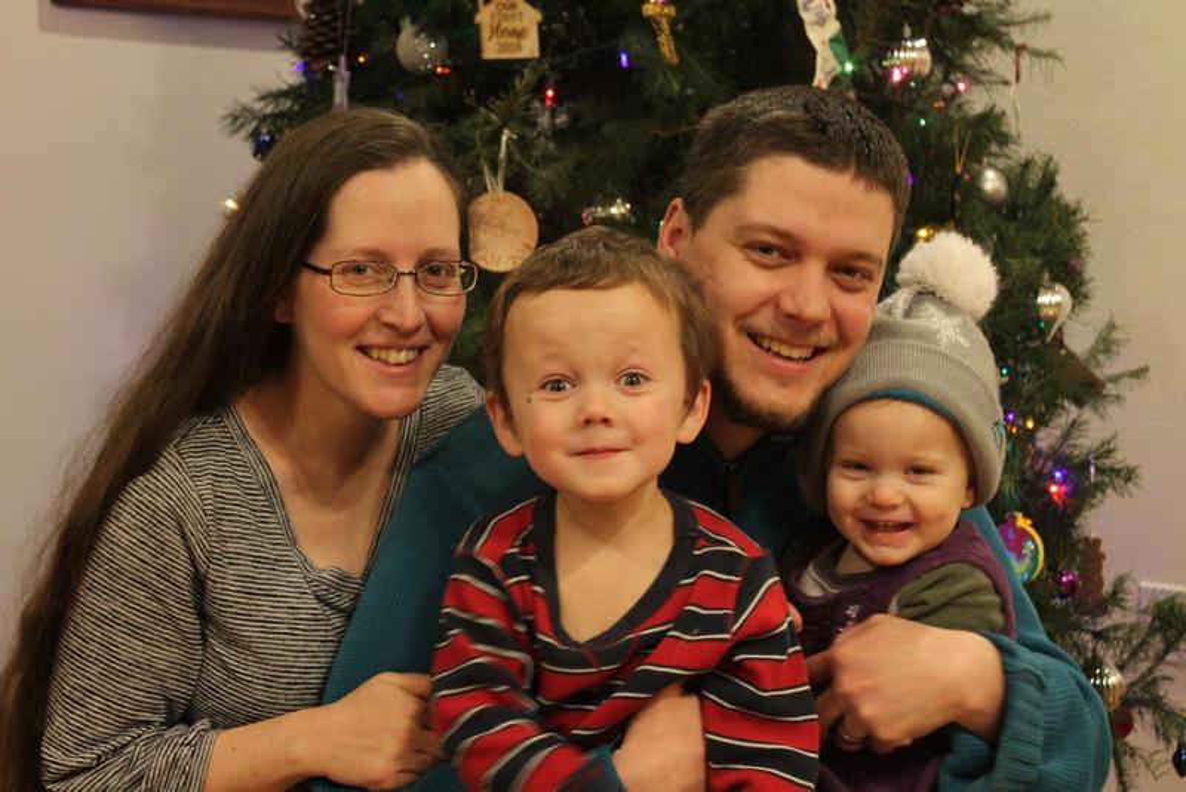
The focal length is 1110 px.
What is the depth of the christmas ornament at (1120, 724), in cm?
252.5
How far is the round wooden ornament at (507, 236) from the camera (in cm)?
205.3
